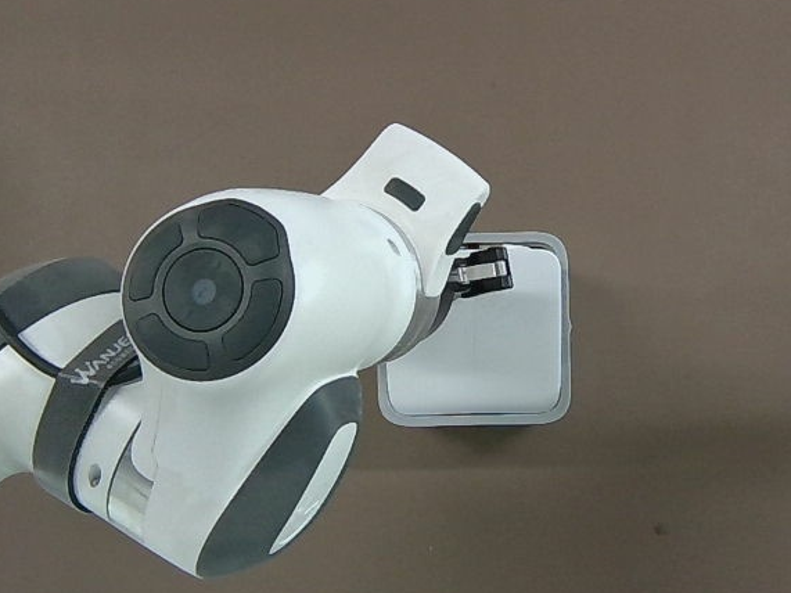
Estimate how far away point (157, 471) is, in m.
0.389
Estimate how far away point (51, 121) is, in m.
0.875
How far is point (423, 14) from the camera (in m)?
0.886
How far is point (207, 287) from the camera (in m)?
0.369
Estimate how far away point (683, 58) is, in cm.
88.0
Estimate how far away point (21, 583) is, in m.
0.818
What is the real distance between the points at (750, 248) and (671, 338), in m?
0.109
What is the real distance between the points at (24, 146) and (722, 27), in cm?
65.6
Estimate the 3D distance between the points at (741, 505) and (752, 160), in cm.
31.2
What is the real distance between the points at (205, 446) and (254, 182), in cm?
51.3
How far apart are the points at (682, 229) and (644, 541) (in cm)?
28.0
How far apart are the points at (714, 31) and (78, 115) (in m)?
0.594
